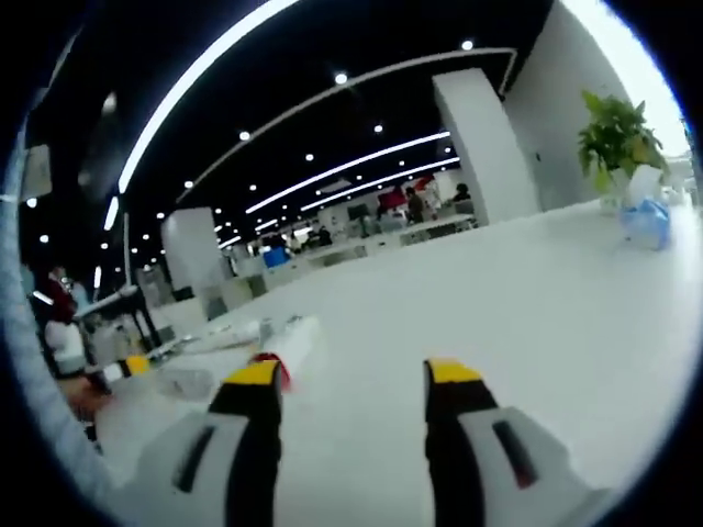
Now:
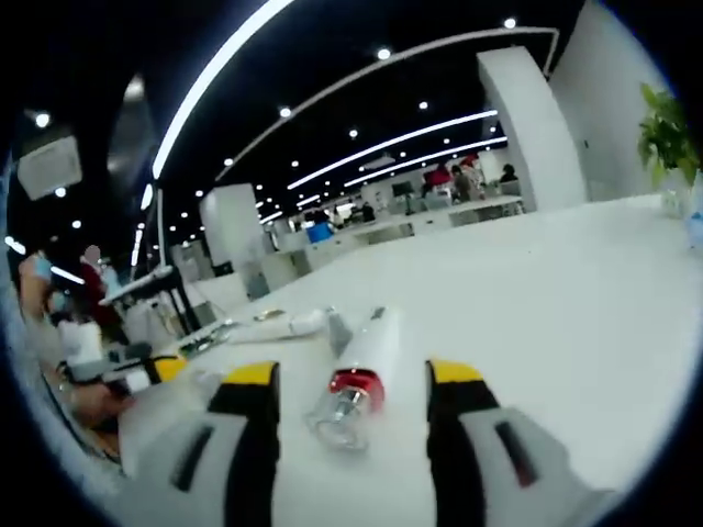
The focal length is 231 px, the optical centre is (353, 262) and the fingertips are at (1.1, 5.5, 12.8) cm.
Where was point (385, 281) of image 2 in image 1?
[345, 296]
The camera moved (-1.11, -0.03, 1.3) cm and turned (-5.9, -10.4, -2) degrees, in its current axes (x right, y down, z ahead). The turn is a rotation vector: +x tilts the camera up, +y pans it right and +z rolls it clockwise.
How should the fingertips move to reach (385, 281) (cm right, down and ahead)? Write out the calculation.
In image 1: (345, 296)
Lens distortion: small
Corrected for the turn = (345, 296) rotated by (5.9, 10.4, 2) degrees = (386, 273)
Shift in y = 273 - 281 = -8 px, too small to triangulate
Depth by eye ~ 38.7 cm
Right of the camera = (x - centre x) * depth / focal length = (385 - 353) * 38.7 / 231 = 5.4 cm
Down from the camera = (y - centre y) * depth / focal length = (281 - 262) * 38.7 / 231 = 3.2 cm
From the fingertips = (right, down, depth) - fingertips = (5.4, 3.2, 38.7) - (1.1, 5.5, 12.8) = (4.3, -2.3, 25.9) cm
Is that point where the fingertips would close? no
